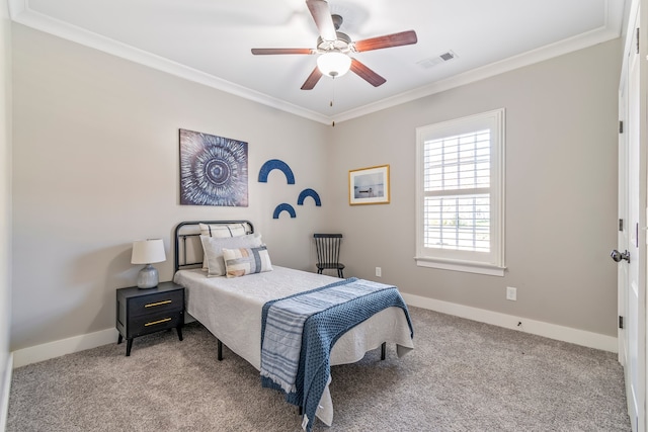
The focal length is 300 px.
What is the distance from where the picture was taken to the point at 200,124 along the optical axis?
334 cm

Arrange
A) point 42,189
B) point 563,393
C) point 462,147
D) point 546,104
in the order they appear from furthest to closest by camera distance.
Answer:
point 462,147 > point 546,104 > point 42,189 > point 563,393

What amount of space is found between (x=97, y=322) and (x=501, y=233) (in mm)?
3949

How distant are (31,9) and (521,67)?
4229mm

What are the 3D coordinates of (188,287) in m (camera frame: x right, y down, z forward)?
(-1.28, 0.68, 2.86)

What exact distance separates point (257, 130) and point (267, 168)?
0.50 m

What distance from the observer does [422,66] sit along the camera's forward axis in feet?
10.3

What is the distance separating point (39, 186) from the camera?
240 cm

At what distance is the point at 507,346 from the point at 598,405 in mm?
813

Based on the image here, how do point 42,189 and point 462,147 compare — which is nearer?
point 42,189

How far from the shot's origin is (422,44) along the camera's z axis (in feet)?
8.96

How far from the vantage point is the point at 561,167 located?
276 centimetres

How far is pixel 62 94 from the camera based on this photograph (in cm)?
250

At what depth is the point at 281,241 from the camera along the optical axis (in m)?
4.16

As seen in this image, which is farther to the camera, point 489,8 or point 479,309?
point 479,309

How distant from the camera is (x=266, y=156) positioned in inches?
157

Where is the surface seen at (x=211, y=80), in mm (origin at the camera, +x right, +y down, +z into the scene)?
(-1265, -1520, 3375)

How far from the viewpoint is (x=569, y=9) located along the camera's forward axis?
2.28m

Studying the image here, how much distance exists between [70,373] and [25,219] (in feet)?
4.03

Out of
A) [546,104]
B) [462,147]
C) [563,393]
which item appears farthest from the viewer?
[462,147]

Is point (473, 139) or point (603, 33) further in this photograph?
point (473, 139)

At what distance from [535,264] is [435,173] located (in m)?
1.38

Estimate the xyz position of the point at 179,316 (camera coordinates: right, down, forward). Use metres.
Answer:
(-1.32, 0.92, 2.77)
